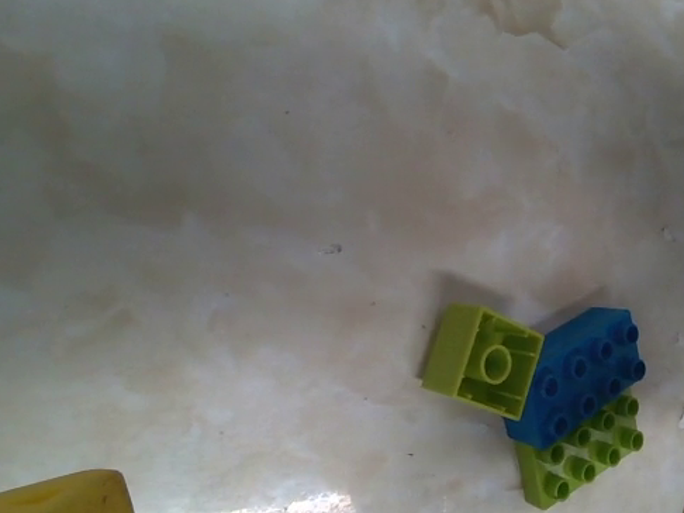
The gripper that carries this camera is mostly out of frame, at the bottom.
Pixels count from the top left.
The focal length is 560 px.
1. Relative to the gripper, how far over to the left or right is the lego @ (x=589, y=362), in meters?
Probably 0.071 meters to the right.
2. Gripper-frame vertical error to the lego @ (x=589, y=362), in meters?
Go 0.044 meters down.
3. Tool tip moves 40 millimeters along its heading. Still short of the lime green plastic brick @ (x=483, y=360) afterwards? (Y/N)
Y
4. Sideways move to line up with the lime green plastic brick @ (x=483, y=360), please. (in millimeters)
25 millimeters to the right, approximately.
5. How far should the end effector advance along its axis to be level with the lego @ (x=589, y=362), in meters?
0.114 meters along the approach axis.
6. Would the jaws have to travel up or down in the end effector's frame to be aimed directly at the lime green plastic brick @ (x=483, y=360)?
Move the gripper down.
